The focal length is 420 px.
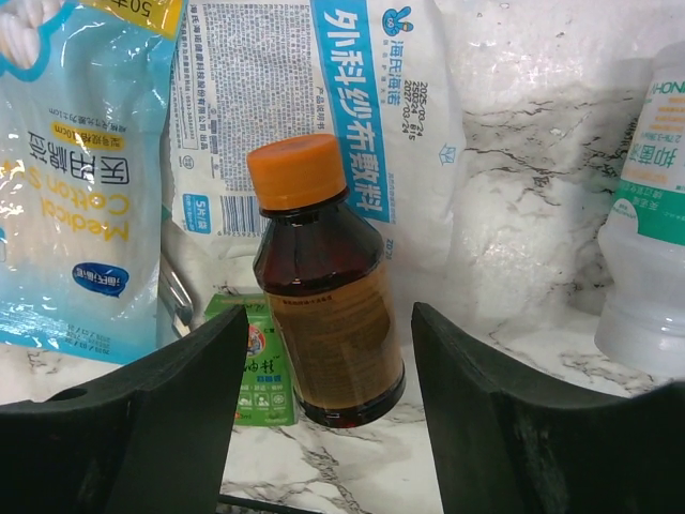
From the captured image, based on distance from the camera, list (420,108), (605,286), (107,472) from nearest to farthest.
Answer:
(107,472), (420,108), (605,286)

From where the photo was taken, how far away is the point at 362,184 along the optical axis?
15.1 centimetres

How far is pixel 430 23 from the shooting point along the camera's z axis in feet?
0.402

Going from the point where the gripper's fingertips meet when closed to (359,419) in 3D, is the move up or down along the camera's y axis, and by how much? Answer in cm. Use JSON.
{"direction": "down", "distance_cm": 3.7}

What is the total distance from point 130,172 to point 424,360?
125mm

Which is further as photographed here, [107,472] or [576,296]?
[576,296]

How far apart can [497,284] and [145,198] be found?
14.4 cm

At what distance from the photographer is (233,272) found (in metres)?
0.186

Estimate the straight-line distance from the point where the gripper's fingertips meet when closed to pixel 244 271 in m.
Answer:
0.055

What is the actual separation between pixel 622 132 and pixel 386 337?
0.365 feet

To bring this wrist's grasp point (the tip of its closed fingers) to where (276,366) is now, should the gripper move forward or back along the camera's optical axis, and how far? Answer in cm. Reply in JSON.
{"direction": "forward", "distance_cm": 2.9}

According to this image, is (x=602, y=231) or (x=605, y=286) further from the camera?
(x=605, y=286)

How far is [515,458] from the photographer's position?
2.37 inches

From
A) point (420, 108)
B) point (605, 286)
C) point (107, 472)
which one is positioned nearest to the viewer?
point (107, 472)

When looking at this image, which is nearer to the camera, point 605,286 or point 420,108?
point 420,108

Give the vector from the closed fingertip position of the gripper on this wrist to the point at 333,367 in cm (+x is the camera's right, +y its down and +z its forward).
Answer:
(0.2, 1.6, -1.0)

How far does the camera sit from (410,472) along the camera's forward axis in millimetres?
209

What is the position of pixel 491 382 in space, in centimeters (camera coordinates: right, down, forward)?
(2.7, 2.3, 7.8)

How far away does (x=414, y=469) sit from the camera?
0.208 m

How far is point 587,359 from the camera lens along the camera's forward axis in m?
0.177

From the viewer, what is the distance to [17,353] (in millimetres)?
219

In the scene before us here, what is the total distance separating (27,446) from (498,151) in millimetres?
156

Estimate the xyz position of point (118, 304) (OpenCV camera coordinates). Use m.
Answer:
(-0.097, 0.019, 0.178)

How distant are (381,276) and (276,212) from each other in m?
0.040

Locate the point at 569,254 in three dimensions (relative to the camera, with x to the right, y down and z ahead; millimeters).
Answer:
(88, -2, 164)

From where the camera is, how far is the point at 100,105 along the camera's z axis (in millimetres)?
145

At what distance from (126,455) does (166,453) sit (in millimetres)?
16
